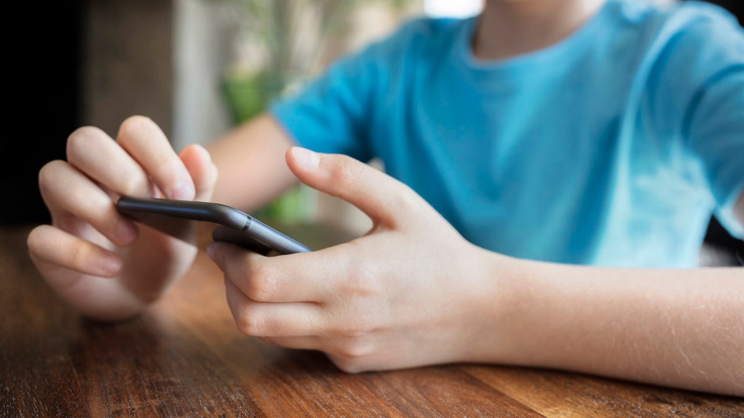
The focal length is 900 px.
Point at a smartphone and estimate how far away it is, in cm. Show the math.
Pixel: (212, 215)
Opposite edges: (118, 202), (309, 249)
Size in the image = sqrt((309 - 118)**2 + (249 - 202)**2) = 197 px
Physical size ~ 9.5 cm
Distance from the camera = focal length * physical size / size in the image = 900 * 9.5 / 197 = 43.4 cm
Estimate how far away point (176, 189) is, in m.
0.52
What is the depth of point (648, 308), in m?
0.47
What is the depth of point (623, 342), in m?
0.47
